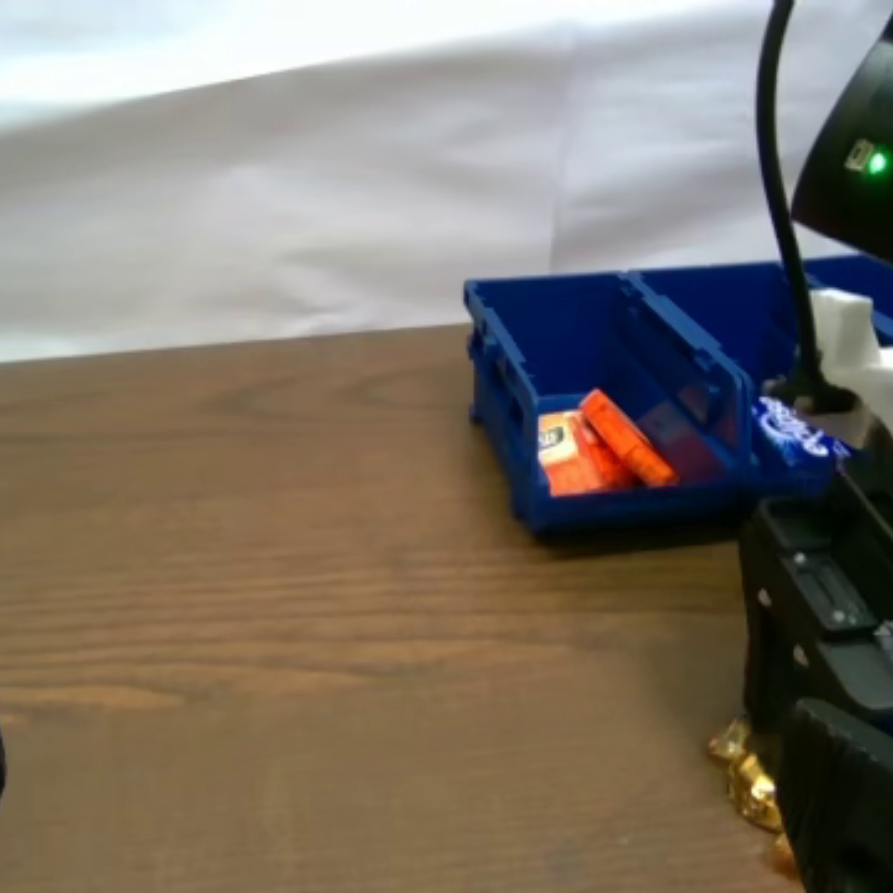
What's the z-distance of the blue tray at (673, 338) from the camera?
40.9 cm

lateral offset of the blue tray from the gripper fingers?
right 13.2 cm

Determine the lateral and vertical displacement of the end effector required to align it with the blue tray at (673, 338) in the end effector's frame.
right 13.2 cm, down 5.9 cm

